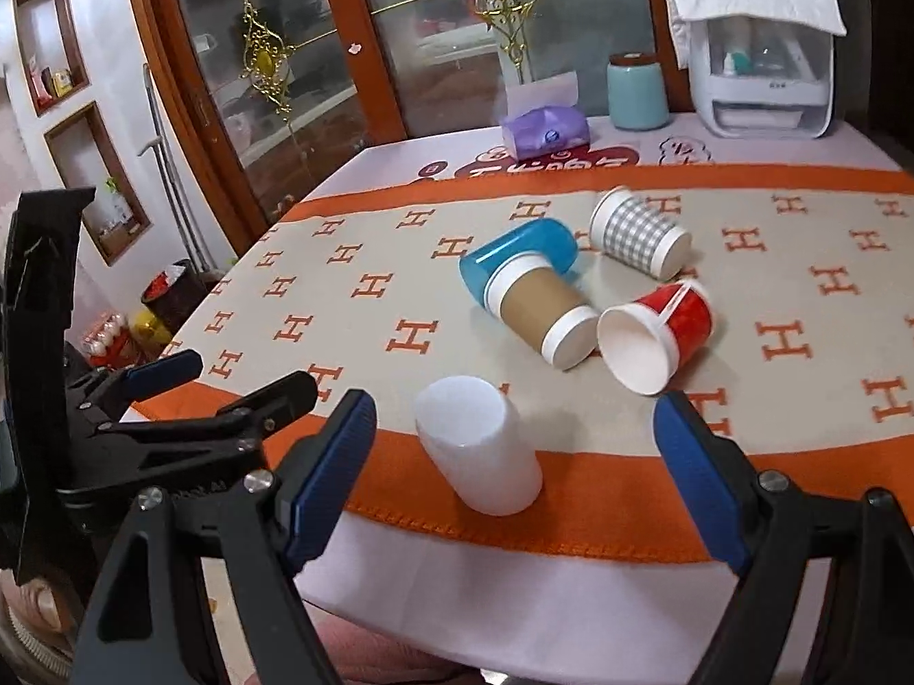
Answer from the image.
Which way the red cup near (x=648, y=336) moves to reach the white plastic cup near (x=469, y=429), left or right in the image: left.
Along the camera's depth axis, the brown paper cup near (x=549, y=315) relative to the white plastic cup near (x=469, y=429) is farther.
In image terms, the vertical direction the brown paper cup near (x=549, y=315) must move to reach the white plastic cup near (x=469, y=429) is down.
